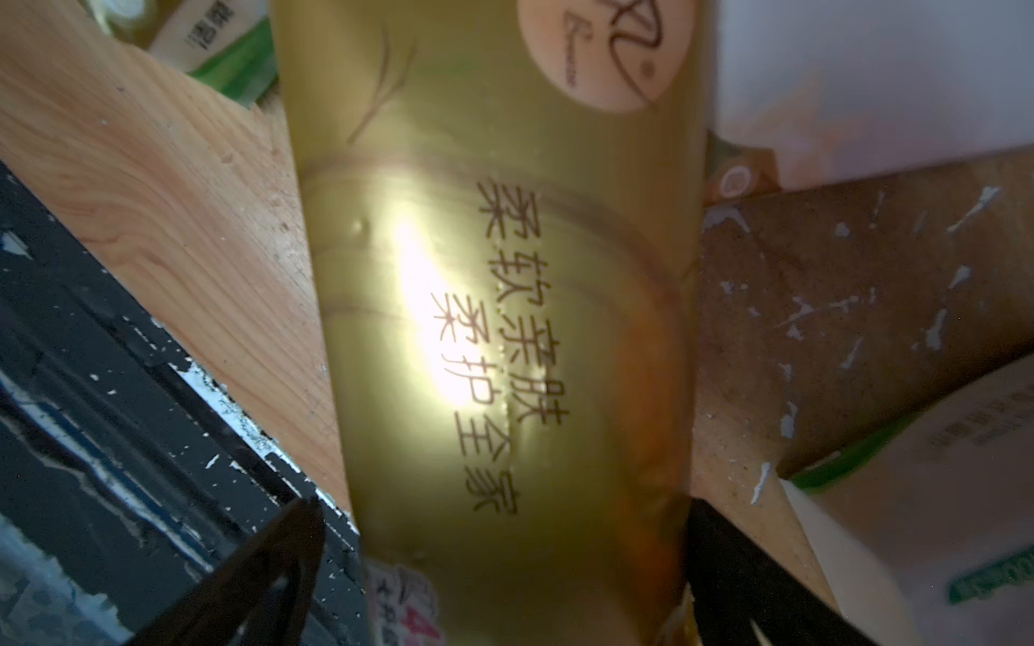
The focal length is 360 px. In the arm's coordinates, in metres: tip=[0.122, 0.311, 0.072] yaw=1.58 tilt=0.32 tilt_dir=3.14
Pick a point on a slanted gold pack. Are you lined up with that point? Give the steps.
Slanted gold pack: pixel (491, 313)
Going straight down, the gripper lands at: (508, 521)
Offset right in the image ≈ -0.003 m
Offset up in the image ≈ 0.055 m
Image right, in the arm's axes = (cos(yaw), sin(yaw)) = (cos(1.58), sin(1.58)) = (-0.009, 1.000)
Image up, in the arm's axes = (-sin(yaw), cos(yaw)) = (-1.000, -0.009)
Move = offset right × image right + offset up × image up = -0.003 × (-0.009, 1.000) + 0.055 × (-1.000, -0.009) = (-0.055, -0.003) m
Target = tip + move = (0.122, 0.311) + (-0.055, -0.003) = (0.067, 0.308) m
Distance to move = √((-0.055)² + (-0.003)²) = 0.055 m
Lined up (within 0.02 m)? 0.055 ≥ 0.02, so no
